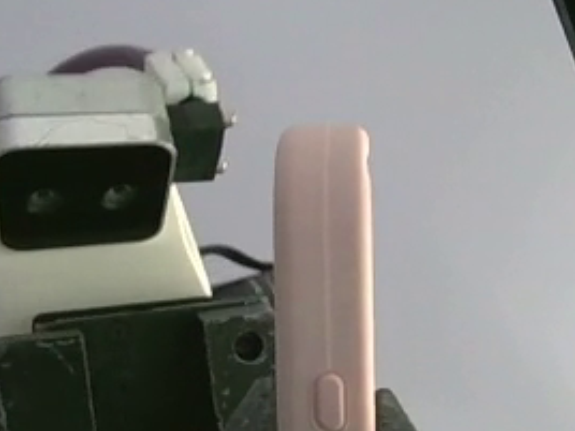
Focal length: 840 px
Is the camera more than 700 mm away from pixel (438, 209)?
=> yes
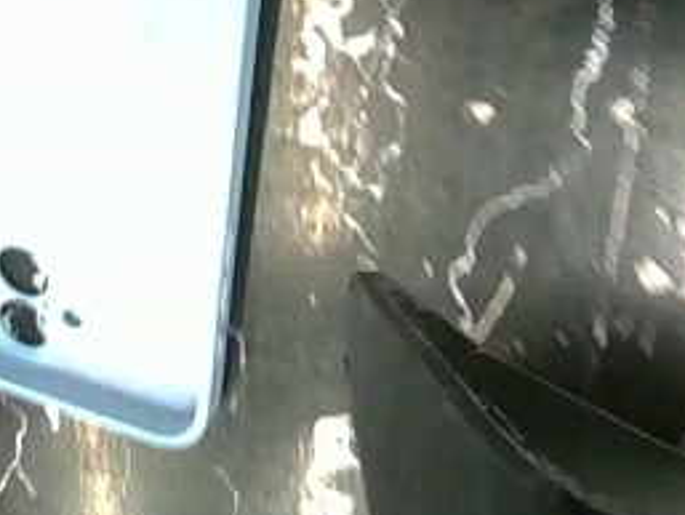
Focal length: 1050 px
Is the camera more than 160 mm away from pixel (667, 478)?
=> no
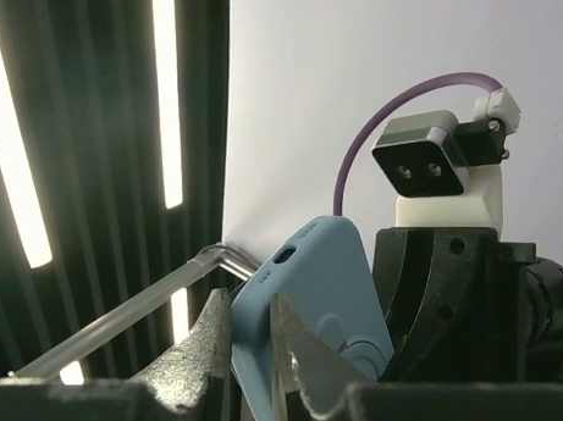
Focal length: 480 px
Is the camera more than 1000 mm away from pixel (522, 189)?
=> no
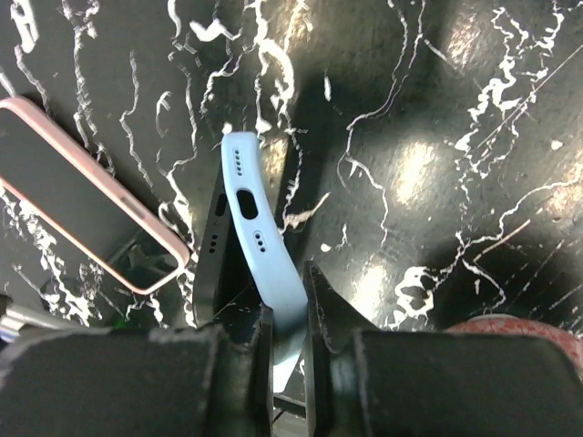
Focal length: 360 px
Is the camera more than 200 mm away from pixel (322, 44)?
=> no
